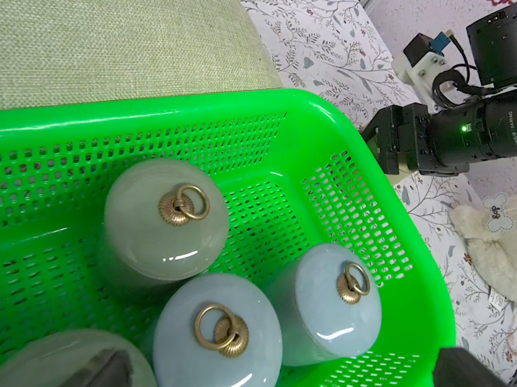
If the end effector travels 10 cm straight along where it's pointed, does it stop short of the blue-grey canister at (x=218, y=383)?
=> No
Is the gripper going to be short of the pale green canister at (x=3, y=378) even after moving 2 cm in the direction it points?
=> Yes
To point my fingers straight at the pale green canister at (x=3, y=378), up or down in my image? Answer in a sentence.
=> That's a move down.
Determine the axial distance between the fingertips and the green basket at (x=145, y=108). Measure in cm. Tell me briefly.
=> About 16.7 cm.
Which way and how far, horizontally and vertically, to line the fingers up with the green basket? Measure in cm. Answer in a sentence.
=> Translate 10.1 cm left and 2.0 cm up.
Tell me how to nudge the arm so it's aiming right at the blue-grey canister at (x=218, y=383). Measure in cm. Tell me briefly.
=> 3.9 cm left and 8.6 cm down in the gripper's frame.
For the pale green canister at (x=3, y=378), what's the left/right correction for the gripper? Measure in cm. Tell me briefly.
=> Roughly 12.3 cm left.
